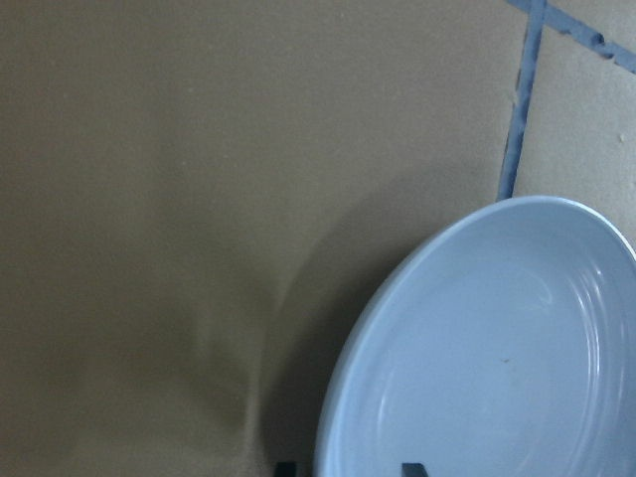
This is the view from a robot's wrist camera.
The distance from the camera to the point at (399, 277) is 7 inches.
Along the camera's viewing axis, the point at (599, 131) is 10 inches out.
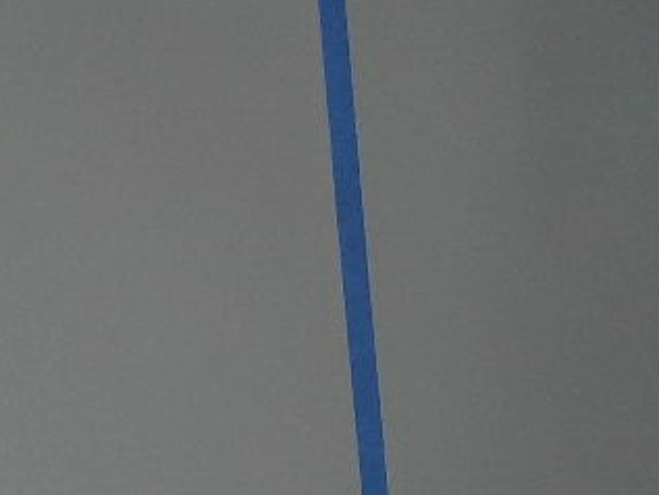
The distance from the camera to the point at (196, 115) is 14 inches.
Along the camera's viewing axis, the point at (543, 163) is 15 inches out.
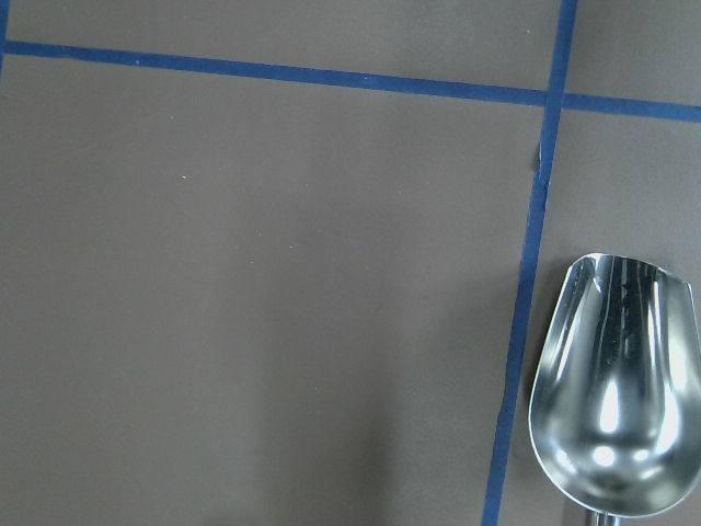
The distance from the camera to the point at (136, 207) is 14 inches.
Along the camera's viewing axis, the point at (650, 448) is 12 inches out.
